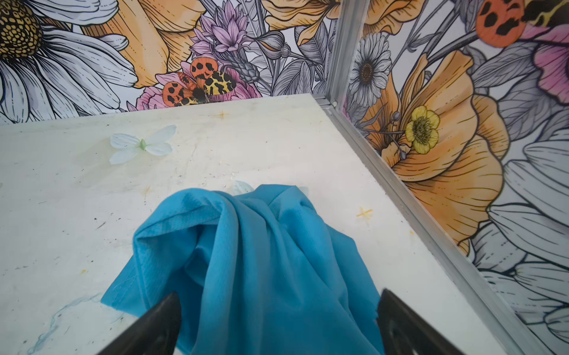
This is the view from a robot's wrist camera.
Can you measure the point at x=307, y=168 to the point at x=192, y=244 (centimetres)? 20.0 centimetres
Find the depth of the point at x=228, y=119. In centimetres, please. 37.6 centimetres
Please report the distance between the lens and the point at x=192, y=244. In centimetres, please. 13.3 centimetres
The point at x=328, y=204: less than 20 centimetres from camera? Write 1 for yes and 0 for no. 0
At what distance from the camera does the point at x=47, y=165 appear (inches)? 11.4 inches
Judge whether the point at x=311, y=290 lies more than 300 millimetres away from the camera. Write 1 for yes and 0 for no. 0
